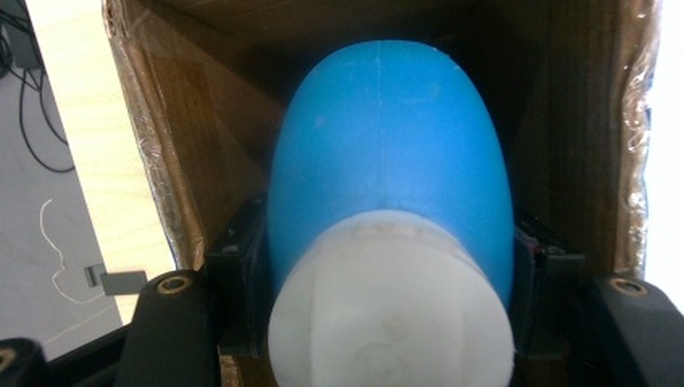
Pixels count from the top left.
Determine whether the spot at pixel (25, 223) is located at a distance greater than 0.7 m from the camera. yes
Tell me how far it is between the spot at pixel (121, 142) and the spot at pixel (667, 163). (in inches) 14.7 in
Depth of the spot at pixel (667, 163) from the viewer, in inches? 8.1 in
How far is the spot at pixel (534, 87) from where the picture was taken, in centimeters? 9.7 cm
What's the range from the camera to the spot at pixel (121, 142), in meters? 0.276 m
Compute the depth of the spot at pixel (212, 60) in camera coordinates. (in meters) 0.101 m
